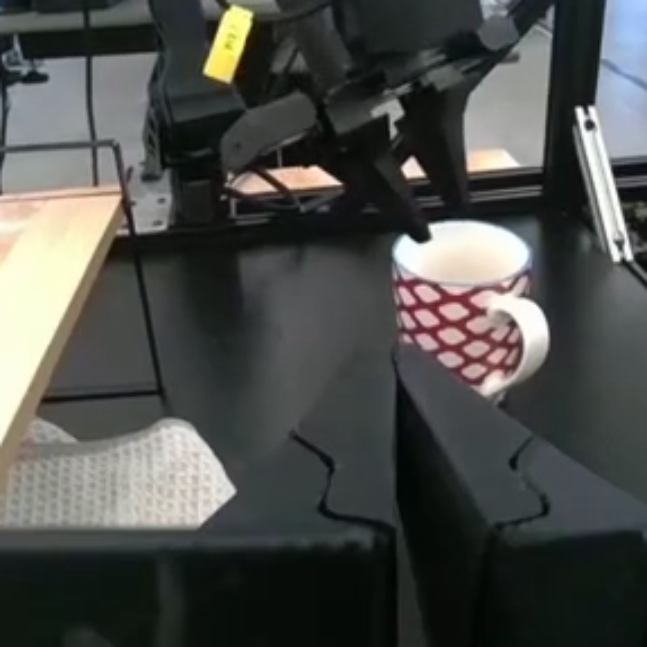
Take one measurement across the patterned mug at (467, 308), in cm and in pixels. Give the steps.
Real size ≈ 7.8 cm
Endpoints: (399, 317), (531, 301)
Apparent size = sqrt((531 - 399)^2 + (317 - 301)^2) = 133 px
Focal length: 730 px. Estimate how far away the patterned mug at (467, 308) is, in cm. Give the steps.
Distance = focal length * real size / apparent size = 730 * 7.8 / 133 = 42.8 cm
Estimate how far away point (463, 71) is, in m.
0.407
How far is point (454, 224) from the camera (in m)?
0.473
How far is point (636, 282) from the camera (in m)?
0.595
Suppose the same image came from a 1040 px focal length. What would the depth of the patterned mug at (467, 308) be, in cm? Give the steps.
Distance = focal length * real size / apparent size = 1040 * 7.8 / 133 = 61.0 cm
